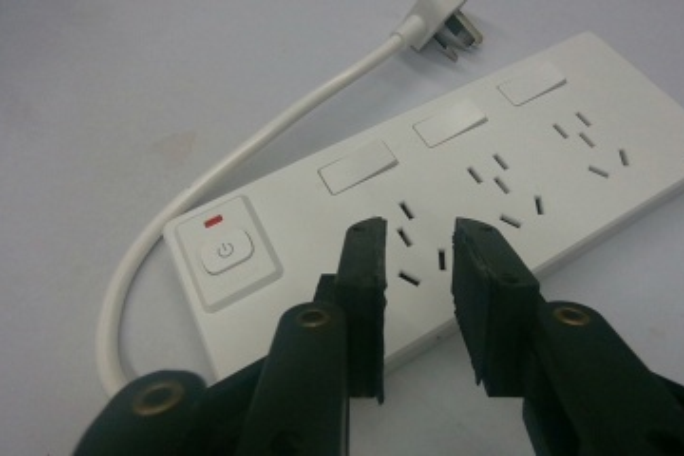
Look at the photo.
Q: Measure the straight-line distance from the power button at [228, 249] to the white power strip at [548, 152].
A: Around 0.129 m.
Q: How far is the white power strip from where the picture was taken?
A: Around 0.167 m.
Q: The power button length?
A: Around 0.018 m.
